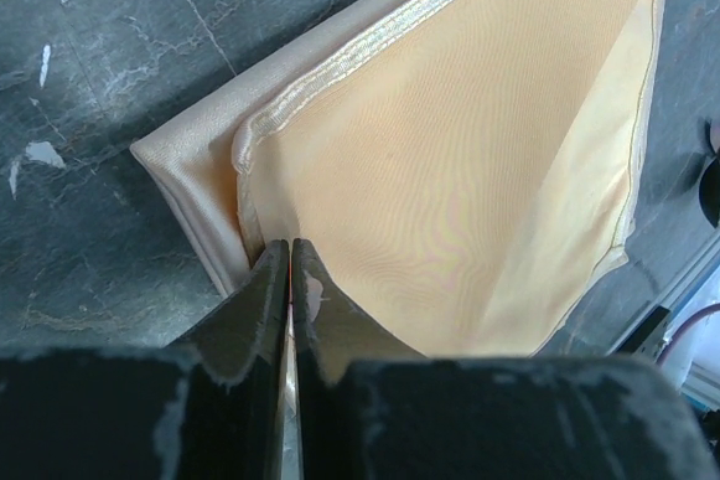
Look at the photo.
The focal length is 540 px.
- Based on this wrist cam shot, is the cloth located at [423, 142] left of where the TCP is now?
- No
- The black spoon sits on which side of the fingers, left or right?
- Right
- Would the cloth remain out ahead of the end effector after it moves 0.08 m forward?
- No
